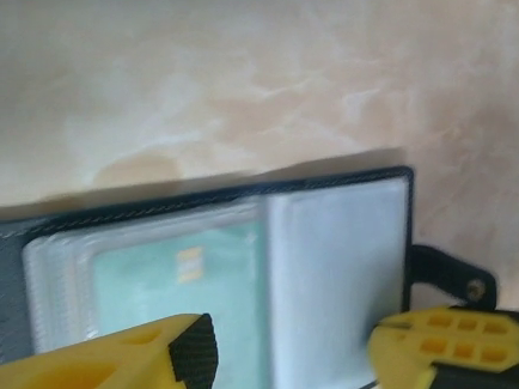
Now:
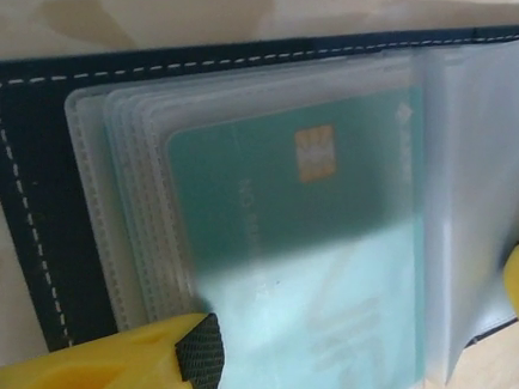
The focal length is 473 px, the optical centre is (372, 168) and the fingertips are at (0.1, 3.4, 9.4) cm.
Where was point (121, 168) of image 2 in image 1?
[56, 281]
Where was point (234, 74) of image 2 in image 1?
[137, 220]
